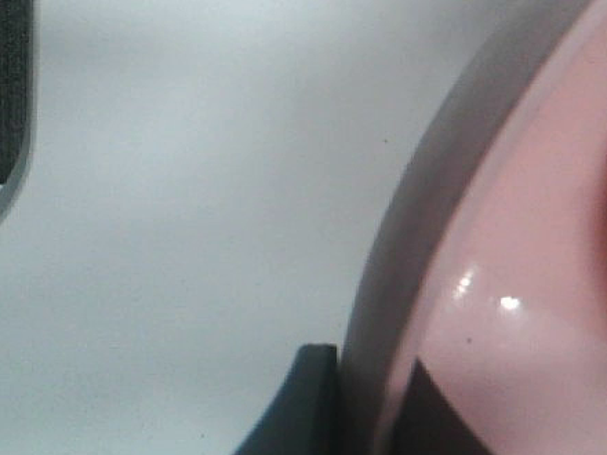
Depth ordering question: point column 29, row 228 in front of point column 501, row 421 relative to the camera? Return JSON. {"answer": false}
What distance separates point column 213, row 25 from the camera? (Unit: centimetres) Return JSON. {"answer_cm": 18.8}
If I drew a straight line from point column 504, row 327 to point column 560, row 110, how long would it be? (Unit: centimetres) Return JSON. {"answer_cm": 3.8}
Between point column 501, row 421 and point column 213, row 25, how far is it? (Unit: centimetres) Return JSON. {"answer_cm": 12.6}
